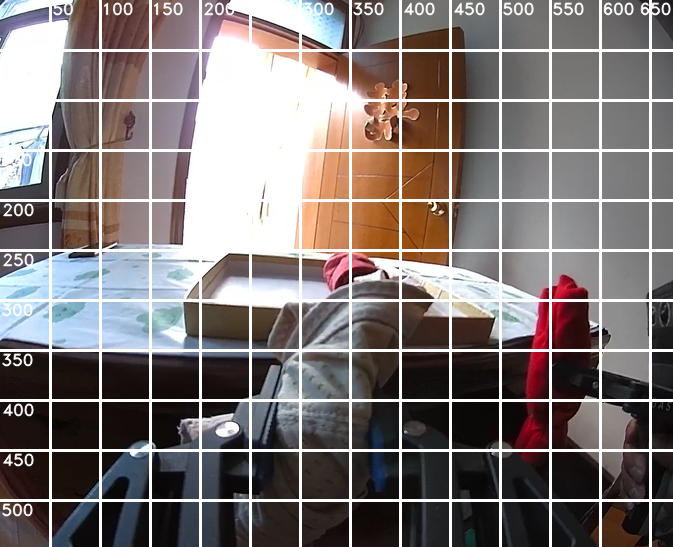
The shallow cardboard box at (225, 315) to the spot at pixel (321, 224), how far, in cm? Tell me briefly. roughly 138.7 centimeters
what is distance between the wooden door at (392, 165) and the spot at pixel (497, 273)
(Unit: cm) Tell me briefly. Close to 64.0 centimeters.
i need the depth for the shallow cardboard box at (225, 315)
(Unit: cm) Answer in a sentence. I'd say 21.0 centimeters.
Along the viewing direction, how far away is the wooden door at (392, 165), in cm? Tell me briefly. Maybe 122.1 centimeters.
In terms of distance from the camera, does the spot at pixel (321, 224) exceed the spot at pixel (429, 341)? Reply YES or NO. YES
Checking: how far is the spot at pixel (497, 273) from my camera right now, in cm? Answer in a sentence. It's 99.5 centimeters away.
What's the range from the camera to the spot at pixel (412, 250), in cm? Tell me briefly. Around 118.7 centimeters.
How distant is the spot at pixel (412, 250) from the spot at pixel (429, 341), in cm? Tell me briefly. Around 97.4 centimeters.
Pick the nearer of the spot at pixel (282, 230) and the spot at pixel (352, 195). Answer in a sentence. That's the spot at pixel (352, 195).
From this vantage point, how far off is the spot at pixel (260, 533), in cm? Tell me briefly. Roughly 6.9 centimeters.
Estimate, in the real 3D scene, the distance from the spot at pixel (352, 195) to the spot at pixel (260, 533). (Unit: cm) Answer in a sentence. They're about 141.0 centimeters apart.
